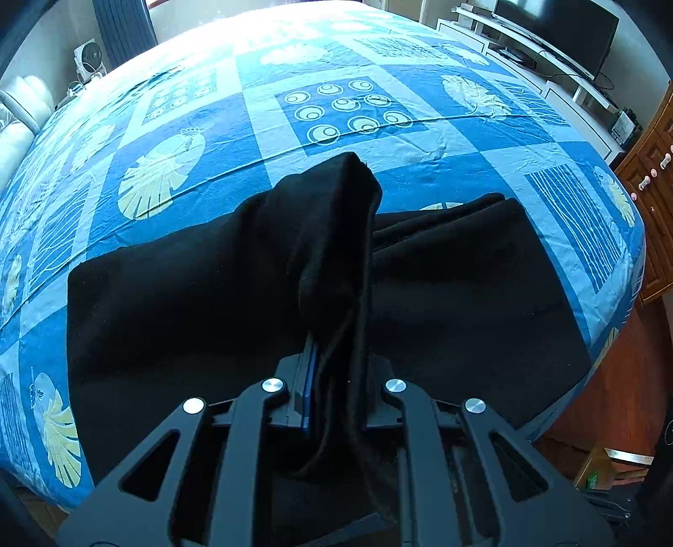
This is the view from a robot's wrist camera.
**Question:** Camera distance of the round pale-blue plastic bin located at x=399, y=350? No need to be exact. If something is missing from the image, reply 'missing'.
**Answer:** missing

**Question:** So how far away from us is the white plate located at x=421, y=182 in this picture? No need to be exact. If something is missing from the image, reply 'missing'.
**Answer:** missing

